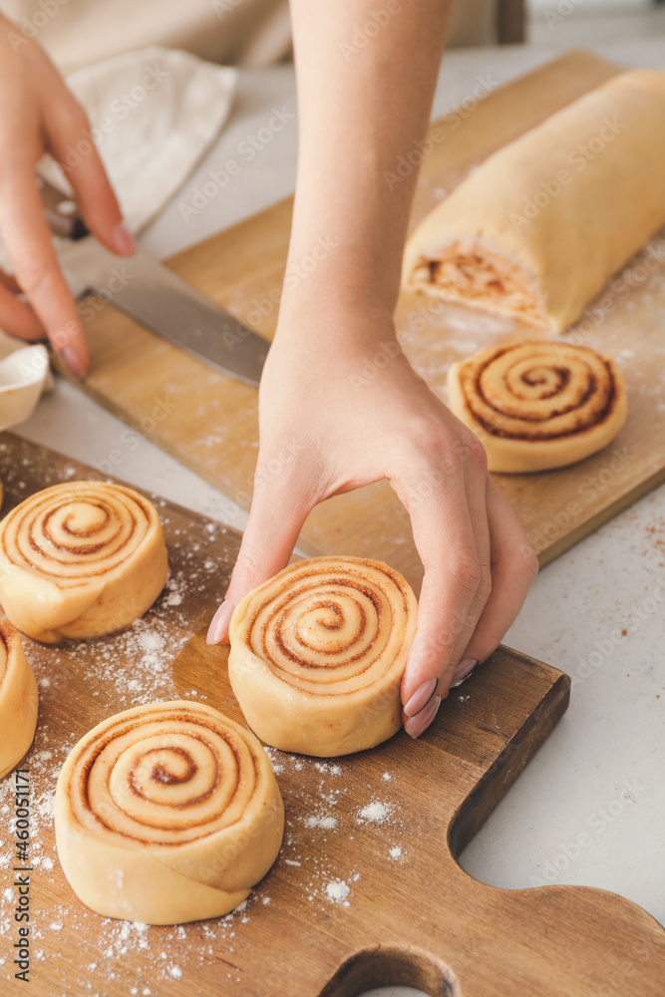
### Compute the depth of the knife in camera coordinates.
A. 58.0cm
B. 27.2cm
A

